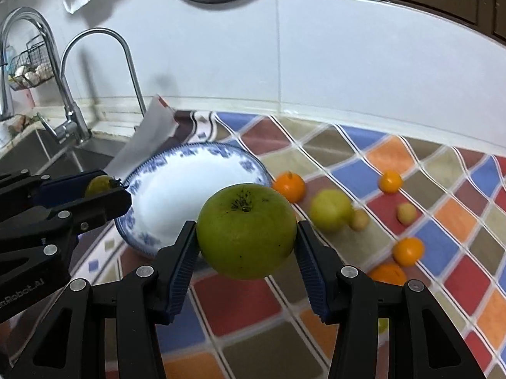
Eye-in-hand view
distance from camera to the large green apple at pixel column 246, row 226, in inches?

3.9

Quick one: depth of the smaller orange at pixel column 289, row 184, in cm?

28.6

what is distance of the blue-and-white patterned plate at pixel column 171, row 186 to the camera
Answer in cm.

33.7

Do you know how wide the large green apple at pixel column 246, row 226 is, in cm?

4.6

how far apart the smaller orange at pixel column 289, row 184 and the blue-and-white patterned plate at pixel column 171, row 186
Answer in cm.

17.0

